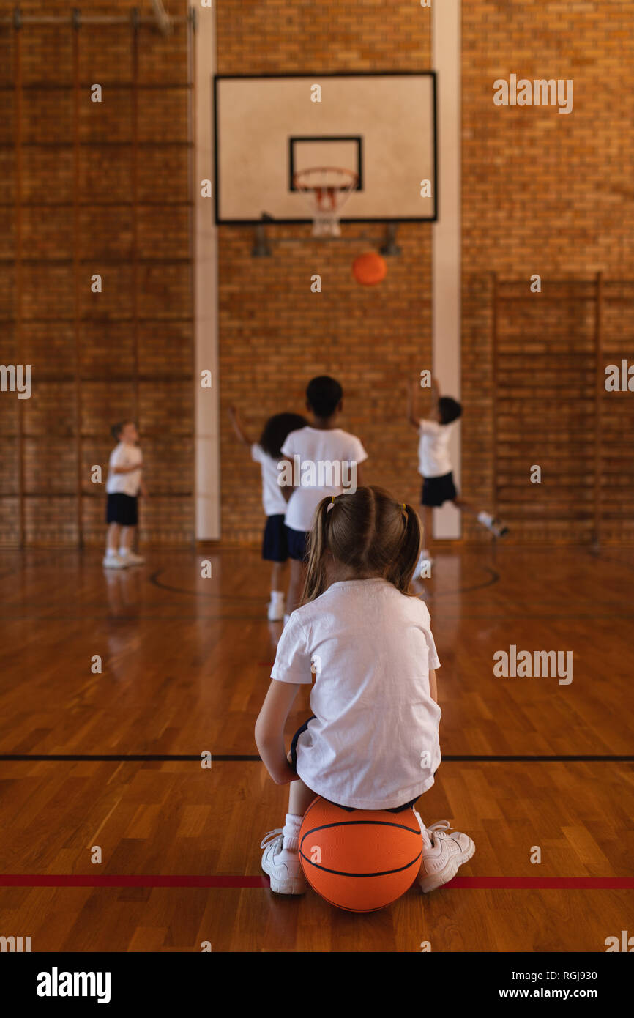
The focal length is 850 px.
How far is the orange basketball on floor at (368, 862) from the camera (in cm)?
175.6
